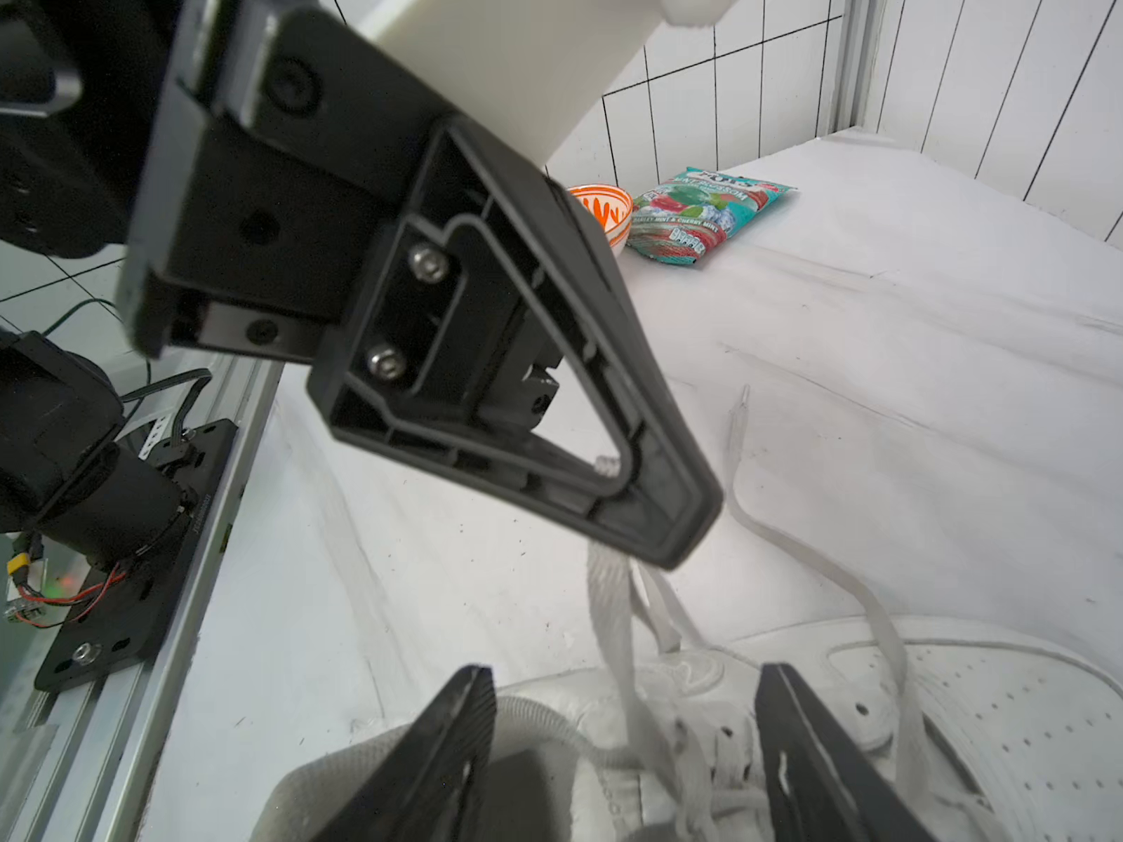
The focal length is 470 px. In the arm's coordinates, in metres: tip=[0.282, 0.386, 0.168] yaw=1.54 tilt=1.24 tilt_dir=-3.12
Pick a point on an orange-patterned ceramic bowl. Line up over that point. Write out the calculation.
Orange-patterned ceramic bowl: at (608, 200)
Going straight down, the gripper lands at: (671, 809)
Error right in the image ≈ -0.031 m
Error up in the image ≈ 0.433 m
Image right, in the arm's axes = (cos(yaw), sin(yaw)) = (cos(1.54), sin(1.54)) = (0.031, 1.000)
Image up, in the arm's axes = (-sin(yaw), cos(yaw)) = (-1.000, 0.031)
Move = error right · image right + error up · image up = -0.031 · (0.031, 1.000) + 0.433 · (-1.000, 0.031) = (-0.434, -0.018) m
Goal = tip + move = (0.282, 0.386) + (-0.434, -0.018) = (-0.152, 0.368) m
Distance to move = √((-0.434)² + (-0.018)²) = 0.434 m
Lined up before the move (within 0.02 m)? 0.434 ≥ 0.02, so no
